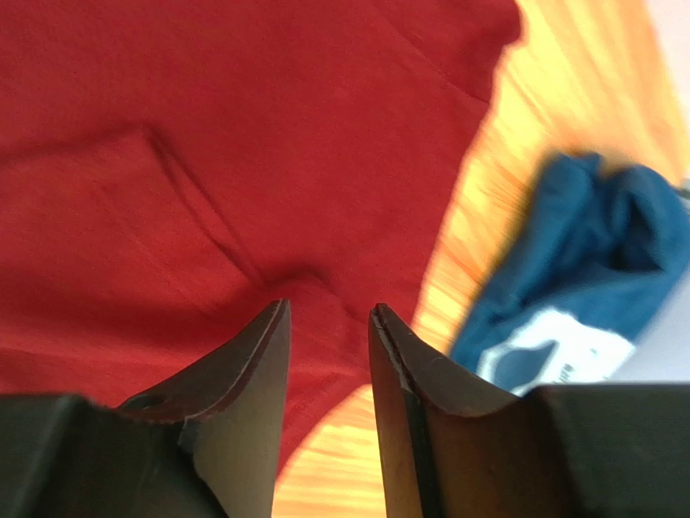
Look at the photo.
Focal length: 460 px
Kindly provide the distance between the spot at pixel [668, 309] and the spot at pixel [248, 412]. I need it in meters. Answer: 0.48 meters.
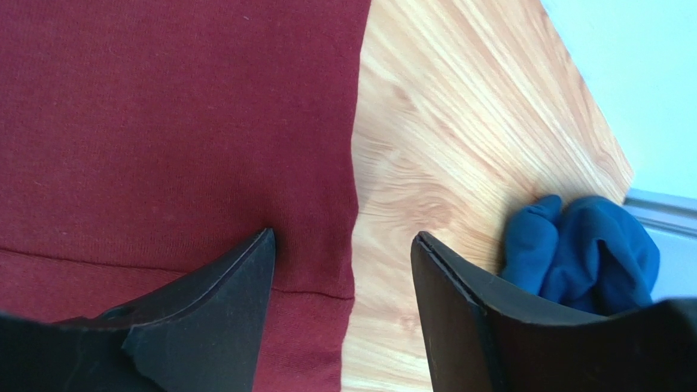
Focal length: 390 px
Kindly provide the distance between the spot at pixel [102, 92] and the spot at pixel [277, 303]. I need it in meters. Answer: 0.10 meters.
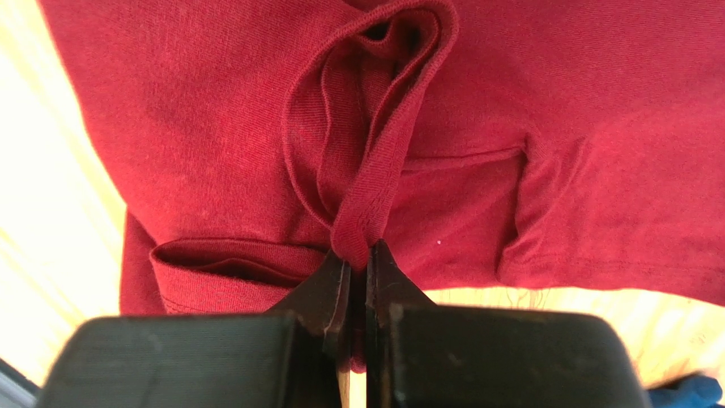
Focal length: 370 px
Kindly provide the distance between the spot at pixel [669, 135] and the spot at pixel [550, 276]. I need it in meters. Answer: 0.11 meters.
